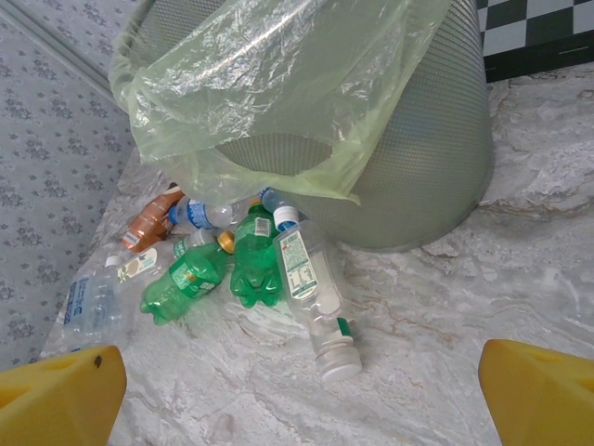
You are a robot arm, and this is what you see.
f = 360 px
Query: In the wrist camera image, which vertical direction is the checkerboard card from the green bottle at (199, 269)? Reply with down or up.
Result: Up
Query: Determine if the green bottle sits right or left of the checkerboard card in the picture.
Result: Left
